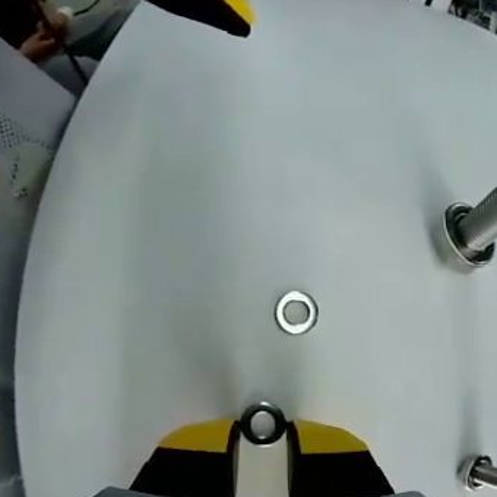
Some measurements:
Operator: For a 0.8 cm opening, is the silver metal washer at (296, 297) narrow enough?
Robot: No.
